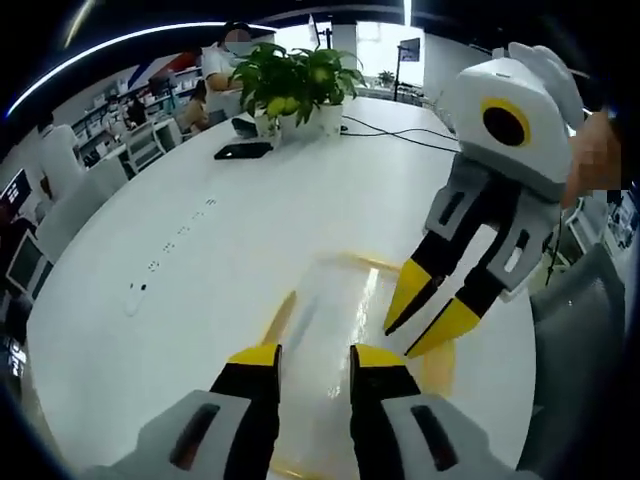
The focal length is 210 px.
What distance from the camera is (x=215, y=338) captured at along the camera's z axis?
0.653 ft

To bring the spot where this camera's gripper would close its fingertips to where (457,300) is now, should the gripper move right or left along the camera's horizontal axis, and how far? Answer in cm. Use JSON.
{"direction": "right", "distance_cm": 7.9}

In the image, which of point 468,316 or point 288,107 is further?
point 288,107

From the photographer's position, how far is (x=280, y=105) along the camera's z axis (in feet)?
1.385

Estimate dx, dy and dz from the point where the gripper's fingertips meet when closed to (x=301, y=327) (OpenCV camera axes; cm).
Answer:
(-1.3, 3.2, 8.6)

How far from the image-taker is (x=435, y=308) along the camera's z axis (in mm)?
214

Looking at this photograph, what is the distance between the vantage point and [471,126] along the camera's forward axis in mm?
76

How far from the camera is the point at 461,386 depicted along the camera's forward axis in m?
0.146

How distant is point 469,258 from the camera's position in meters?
0.259

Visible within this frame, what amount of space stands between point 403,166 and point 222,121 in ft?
3.878

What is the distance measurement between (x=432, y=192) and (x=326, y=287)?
0.305 metres

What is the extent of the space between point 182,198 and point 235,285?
298 mm

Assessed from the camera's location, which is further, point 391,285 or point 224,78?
point 224,78

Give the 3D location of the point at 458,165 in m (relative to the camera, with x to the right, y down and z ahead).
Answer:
(0.099, -0.058, 0.114)

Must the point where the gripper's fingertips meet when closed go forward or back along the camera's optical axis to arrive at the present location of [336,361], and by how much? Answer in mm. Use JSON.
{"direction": "forward", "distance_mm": 60}

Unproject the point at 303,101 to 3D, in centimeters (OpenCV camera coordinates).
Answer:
(-3.4, -37.7, 44.8)

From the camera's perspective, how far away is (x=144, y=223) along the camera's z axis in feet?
1.149

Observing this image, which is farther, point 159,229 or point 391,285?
point 159,229

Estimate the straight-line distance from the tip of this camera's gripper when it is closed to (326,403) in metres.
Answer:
0.097

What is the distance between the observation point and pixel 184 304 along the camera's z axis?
227 mm

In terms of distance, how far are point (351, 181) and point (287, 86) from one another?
0.317 m

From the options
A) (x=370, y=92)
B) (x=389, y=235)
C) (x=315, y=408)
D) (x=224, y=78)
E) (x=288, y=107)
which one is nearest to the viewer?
(x=315, y=408)

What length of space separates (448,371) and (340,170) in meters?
0.408

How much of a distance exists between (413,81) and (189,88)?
15.324 ft

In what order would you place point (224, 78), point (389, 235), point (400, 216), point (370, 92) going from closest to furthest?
point (389, 235)
point (400, 216)
point (224, 78)
point (370, 92)

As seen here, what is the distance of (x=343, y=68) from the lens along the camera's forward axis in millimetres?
413

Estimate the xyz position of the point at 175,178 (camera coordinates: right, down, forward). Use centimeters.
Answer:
(-40.3, -19.9, 48.2)
